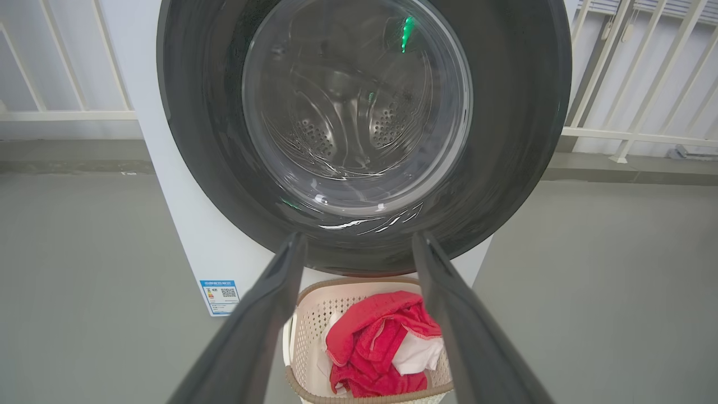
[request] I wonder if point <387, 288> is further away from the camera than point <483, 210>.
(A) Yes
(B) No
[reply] A
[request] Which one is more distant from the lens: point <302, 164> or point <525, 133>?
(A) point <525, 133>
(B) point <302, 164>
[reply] B
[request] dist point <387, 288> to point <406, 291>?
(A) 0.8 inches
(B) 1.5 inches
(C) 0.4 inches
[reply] B
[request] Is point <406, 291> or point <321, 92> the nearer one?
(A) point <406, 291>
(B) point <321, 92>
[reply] B
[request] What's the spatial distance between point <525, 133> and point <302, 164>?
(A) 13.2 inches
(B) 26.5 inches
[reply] A
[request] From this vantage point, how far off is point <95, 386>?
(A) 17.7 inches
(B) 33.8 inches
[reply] A
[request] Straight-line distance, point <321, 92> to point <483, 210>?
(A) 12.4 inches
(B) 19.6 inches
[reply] A
